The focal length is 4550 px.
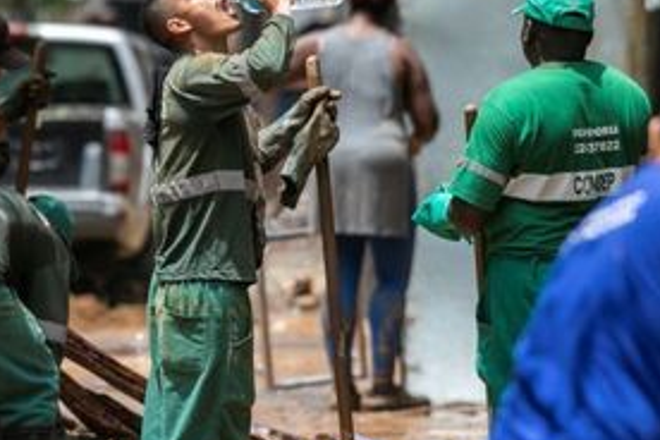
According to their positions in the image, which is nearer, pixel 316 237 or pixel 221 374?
pixel 221 374

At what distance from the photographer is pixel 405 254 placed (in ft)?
67.6

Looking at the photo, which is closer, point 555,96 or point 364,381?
point 555,96

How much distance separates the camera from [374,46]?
66.9 ft

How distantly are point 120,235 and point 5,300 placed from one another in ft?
49.5

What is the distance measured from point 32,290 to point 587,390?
7926 mm

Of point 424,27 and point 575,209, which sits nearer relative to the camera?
point 575,209

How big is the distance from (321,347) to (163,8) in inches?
495

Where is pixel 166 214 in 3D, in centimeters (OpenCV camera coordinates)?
(-47, -2, 1307)

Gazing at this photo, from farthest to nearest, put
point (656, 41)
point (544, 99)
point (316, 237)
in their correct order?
point (316, 237) → point (656, 41) → point (544, 99)

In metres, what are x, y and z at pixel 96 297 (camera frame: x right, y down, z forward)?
(-1.55, 0.52, 30.22)

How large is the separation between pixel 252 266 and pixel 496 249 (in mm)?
810

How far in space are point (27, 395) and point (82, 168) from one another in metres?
14.8

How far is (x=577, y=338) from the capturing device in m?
7.48

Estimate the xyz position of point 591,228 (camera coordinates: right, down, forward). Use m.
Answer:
(0.44, 0.01, 7.64)

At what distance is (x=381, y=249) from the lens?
2050 centimetres

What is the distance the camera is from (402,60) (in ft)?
66.9

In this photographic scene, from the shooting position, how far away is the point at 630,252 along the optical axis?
7390 millimetres

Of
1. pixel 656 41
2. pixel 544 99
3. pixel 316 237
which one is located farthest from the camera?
pixel 316 237

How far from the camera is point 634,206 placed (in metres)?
7.47

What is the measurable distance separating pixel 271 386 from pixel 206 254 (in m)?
9.39

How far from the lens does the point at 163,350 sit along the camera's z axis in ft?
42.5

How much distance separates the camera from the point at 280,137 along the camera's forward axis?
43.7 ft
